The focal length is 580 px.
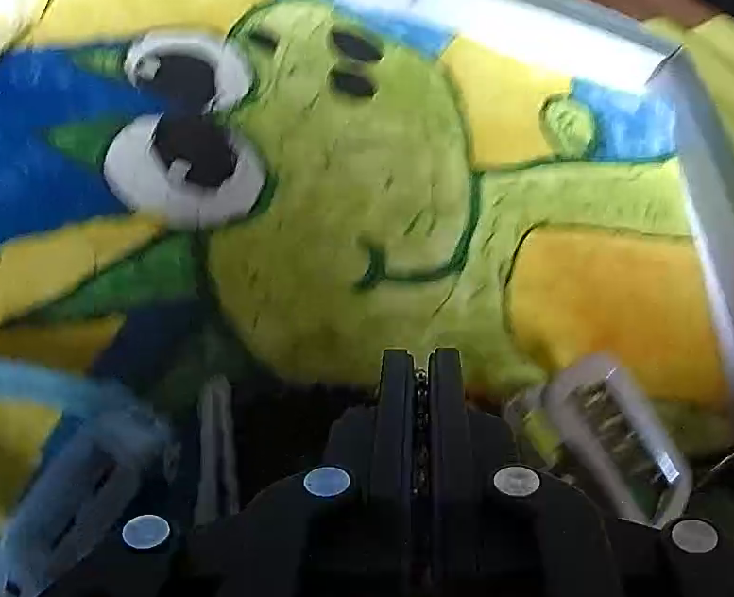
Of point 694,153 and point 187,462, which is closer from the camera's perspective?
point 187,462

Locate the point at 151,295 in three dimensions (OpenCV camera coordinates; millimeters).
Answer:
(-63, 0, 161)

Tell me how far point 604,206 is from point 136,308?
191 mm

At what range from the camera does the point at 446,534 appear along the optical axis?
0.252 feet

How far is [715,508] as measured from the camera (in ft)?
0.576

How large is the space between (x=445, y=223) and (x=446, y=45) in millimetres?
96

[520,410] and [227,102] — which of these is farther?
[227,102]

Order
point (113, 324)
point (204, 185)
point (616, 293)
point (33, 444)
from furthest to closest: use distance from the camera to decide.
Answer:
1. point (616, 293)
2. point (204, 185)
3. point (113, 324)
4. point (33, 444)

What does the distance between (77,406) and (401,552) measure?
84 mm

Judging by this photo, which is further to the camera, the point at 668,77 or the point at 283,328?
the point at 668,77

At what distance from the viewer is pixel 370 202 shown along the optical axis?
0.652 feet

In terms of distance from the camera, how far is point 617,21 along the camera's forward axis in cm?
25.6

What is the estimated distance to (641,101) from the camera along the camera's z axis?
10.79 inches

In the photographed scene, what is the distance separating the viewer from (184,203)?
0.177m

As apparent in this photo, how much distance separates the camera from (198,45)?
20.3 cm

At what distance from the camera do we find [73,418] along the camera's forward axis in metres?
0.139

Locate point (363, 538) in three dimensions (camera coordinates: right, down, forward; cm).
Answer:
(-0.1, 3.4, 7.6)

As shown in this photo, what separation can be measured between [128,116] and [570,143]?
0.188 meters

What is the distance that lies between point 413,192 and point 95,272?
11.3cm

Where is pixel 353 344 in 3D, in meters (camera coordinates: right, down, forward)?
(-0.004, 0.014, 0.175)

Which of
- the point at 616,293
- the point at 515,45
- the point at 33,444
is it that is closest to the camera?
the point at 33,444

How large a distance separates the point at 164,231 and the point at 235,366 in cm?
4.7

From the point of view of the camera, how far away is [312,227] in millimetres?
188
